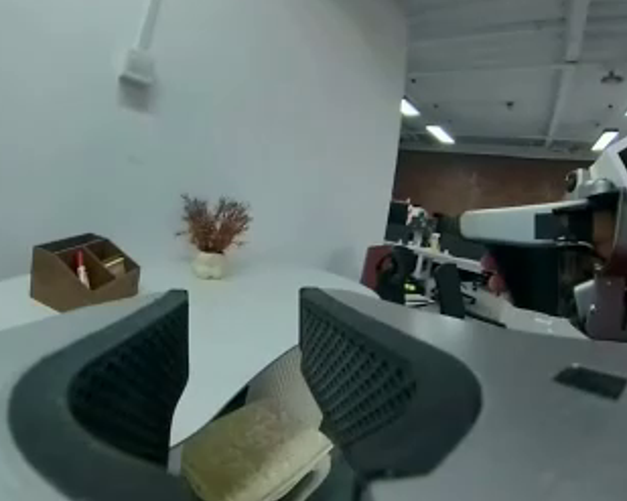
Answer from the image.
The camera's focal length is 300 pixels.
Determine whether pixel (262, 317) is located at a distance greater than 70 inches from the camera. No.
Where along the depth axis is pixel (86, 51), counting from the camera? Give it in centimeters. About 52.5 centimeters.
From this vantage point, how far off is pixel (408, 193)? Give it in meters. About 5.826 meters.
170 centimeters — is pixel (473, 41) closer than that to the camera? No.
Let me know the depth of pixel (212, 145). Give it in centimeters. About 95.0 centimeters.
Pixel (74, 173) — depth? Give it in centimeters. About 62.9 centimeters.
